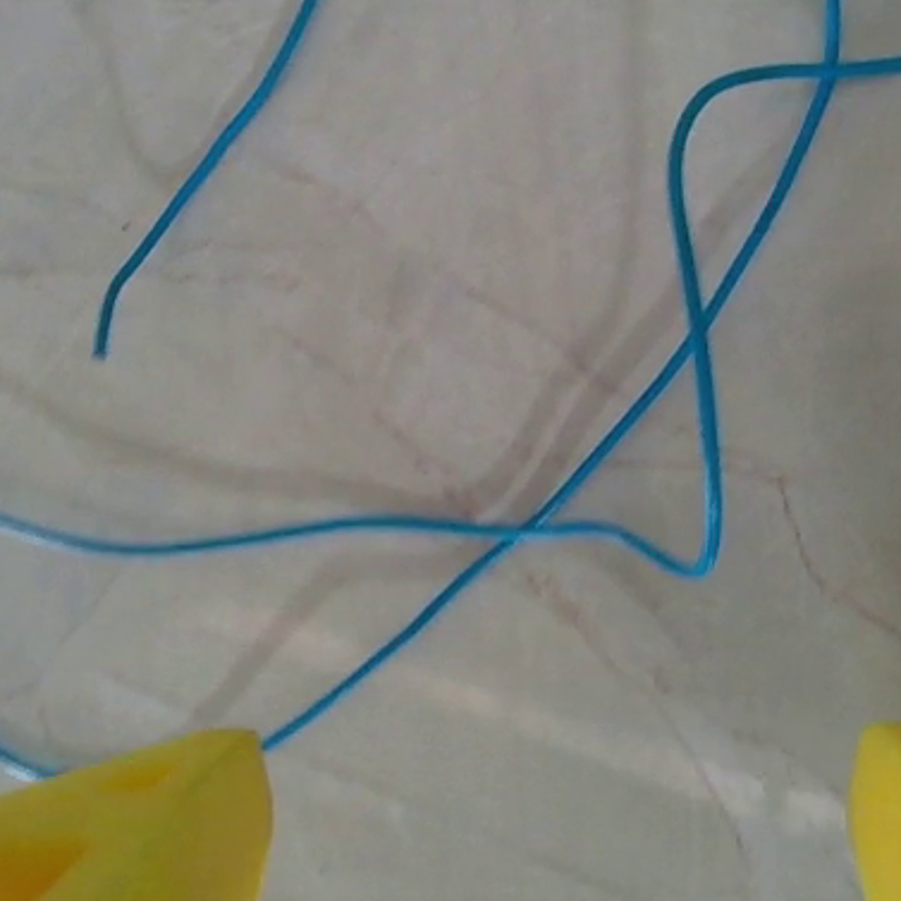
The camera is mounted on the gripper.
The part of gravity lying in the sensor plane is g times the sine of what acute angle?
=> 22 deg.
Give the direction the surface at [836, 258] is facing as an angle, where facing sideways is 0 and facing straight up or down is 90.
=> 90 deg.
